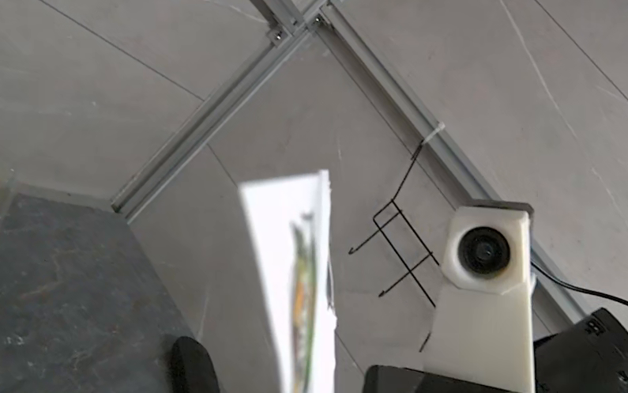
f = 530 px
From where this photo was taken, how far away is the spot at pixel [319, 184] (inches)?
3.0 in

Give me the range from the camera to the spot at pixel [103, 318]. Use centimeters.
67.7 cm

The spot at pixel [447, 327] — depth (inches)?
9.4 in

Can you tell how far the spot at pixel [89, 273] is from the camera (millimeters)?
718 mm

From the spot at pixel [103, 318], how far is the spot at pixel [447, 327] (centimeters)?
56.1 cm

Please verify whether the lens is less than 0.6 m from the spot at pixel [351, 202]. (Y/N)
N

